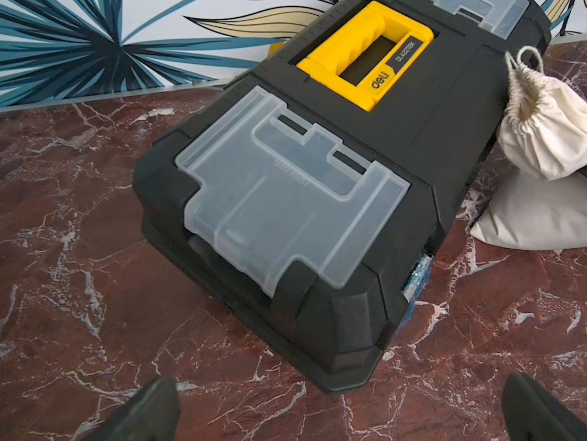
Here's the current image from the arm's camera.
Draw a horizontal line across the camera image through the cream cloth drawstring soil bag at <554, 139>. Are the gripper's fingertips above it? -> no
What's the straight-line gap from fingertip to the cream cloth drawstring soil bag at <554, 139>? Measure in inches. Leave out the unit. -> 9.8
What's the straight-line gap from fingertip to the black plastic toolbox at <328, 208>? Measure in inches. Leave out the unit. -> 4.6
